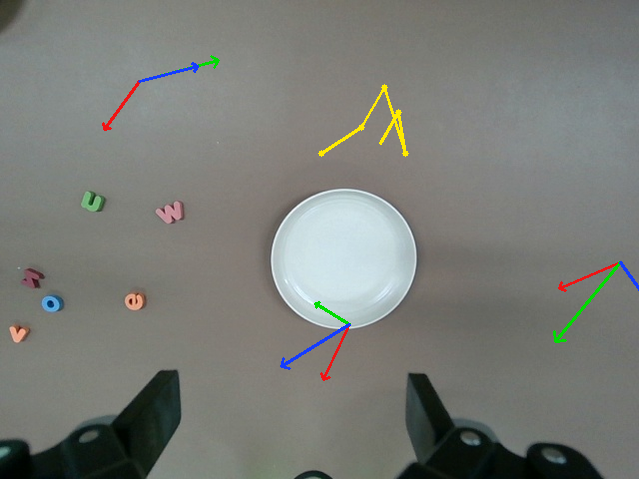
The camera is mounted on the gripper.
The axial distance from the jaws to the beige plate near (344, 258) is 0.385 meters.
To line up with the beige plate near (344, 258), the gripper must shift right.
